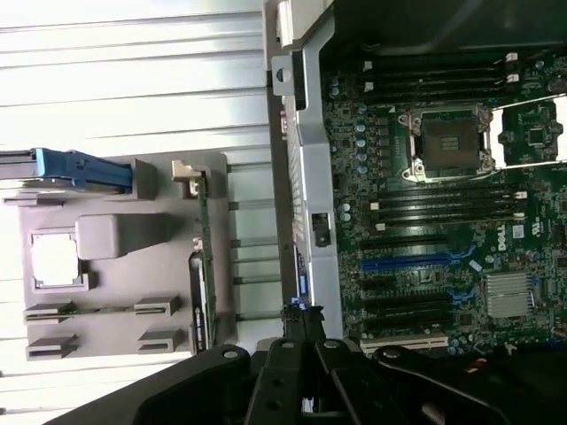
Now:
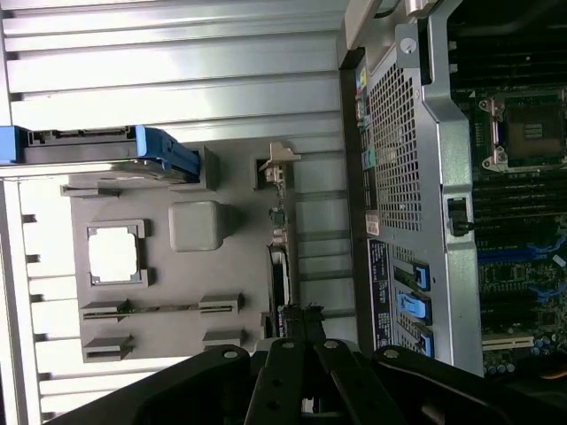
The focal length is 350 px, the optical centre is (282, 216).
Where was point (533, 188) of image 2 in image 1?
[450, 197]
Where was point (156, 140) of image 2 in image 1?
[57, 161]
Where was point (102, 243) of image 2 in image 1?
[45, 249]
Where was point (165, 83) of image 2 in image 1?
[107, 99]
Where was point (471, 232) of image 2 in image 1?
[333, 243]
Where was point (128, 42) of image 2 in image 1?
[73, 61]
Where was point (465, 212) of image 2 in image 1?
[327, 225]
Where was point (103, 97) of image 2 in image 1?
[49, 112]
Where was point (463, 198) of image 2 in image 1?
[326, 213]
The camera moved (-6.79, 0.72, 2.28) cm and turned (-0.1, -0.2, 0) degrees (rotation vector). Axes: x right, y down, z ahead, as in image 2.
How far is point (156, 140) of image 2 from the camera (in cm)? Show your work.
Same point in image 1: (57, 161)
Lens distortion: small
With the camera's turn undone = (57, 161) rotated by (0.1, 0.2, 0) degrees = (59, 160)
Shift in x = 59 - 156 = -97 px
Pixels from centre = 59 - 282 = -223 px
Depth = (focal length × move right - pixels from centre × move ahead) / shift = (350 × (-6.79) - (-223) × 2.28) / (-97) = (-2376.5 - (-508.44)) / (-97) = -1868.06 / (-97) = 19.3 cm
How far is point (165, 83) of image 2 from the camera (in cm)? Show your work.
Same point in image 1: (107, 99)
Lens distortion: small
With the camera's turn undone = (107, 99) rotated by (0.1, 0.2, 0) degrees = (108, 99)
Shift in x = 108 - 165 = -57 px
Pixels from centre = 108 - 282 = -174 px
Depth = (focal length × move right - pixels from centre × move ahead) / shift = (350 × (-6.79) - (-174) × 2.28) / (-57) = (-2376.5 - (-396.72)) / (-57) = -1979.78 / (-57) = 34.7 cm
